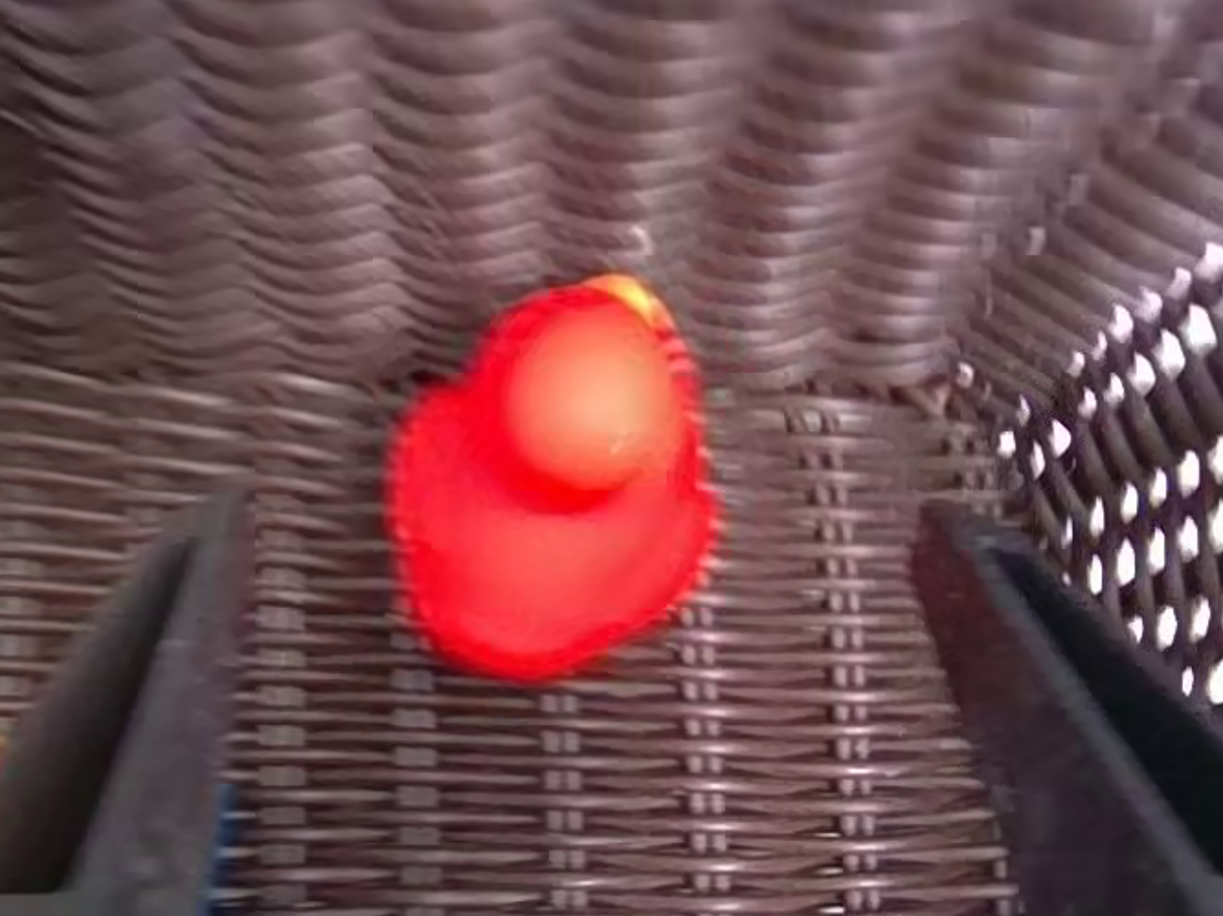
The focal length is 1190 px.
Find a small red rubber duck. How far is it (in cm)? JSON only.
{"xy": [551, 492], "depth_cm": 15.7}
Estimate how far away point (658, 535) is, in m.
0.166
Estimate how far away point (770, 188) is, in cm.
15.6
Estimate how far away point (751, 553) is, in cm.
19.5
